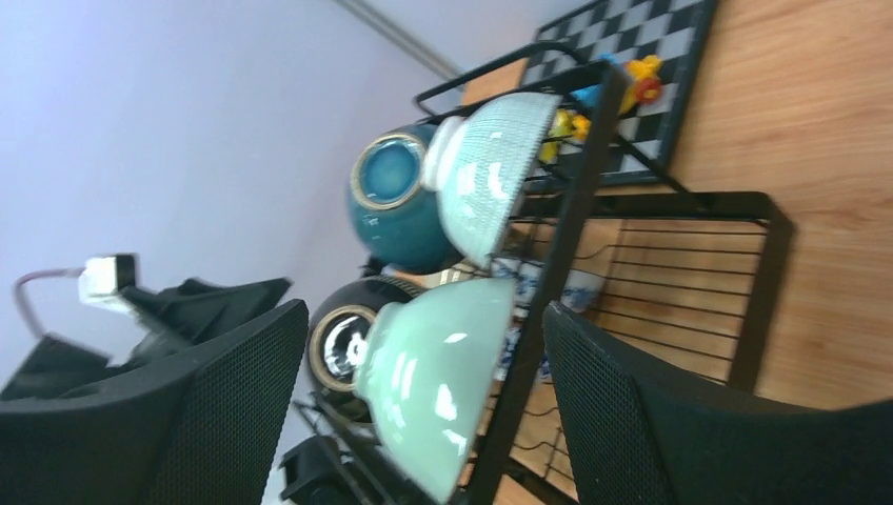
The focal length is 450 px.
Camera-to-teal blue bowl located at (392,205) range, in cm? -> 31.0 cm, roughly.
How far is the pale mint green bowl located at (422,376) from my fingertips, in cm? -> Looks like 6.4 cm.
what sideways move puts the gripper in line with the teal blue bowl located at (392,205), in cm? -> Roughly 2.9 cm to the left for the teal blue bowl located at (392,205).
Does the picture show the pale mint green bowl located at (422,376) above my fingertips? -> No.
